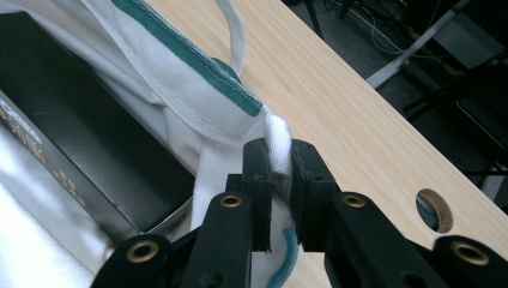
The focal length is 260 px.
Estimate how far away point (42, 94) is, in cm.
15.9
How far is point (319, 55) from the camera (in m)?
0.351
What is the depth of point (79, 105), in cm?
16.4
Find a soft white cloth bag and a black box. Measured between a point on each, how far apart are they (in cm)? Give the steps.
Soft white cloth bag: pixel (182, 93), depth ~ 12.4 cm
Black box: pixel (116, 171), depth ~ 15.3 cm
Difference in the image plane ~ 6.2 cm
Depth difference = 15.3 - 12.4 = 2.9 cm
Distance = sqrt(difference in the image plane**2 + depth difference**2) = sqrt(6.2**2 + 2.9**2) = 6.8 cm
